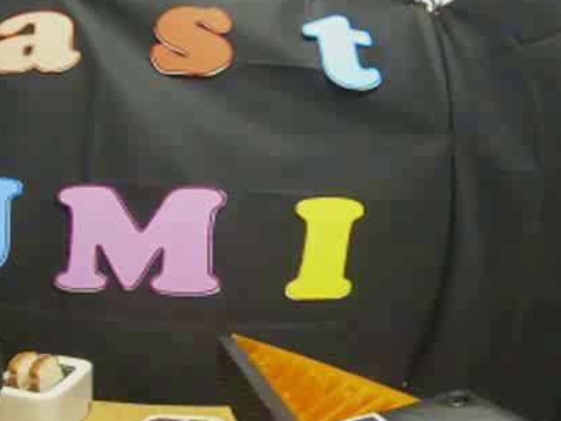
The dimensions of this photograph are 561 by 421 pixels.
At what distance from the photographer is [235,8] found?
0.878 meters

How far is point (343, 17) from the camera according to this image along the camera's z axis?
957 millimetres

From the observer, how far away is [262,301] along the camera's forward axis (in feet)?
2.995

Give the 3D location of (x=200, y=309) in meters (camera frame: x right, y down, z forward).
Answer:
(-0.163, 0.243, 0.874)

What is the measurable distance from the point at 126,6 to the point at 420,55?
79.1 centimetres

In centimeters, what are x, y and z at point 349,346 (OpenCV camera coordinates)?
(20.5, 37.6, 98.9)

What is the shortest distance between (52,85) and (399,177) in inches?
33.45

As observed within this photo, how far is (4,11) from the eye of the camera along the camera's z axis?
0.718 meters

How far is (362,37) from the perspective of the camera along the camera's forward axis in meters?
0.968

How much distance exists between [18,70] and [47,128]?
0.178 m

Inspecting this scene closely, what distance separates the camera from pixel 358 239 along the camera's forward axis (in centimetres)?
97.1

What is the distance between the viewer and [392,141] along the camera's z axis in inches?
39.05

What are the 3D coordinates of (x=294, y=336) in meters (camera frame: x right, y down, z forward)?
(0.054, 0.329, 0.943)

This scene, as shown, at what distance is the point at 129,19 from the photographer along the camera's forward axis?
81.0 cm

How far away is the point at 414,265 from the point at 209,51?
2.528 feet

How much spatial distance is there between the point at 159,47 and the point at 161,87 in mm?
110

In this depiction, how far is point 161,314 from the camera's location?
0.850 metres

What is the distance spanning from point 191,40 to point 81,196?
0.467 m
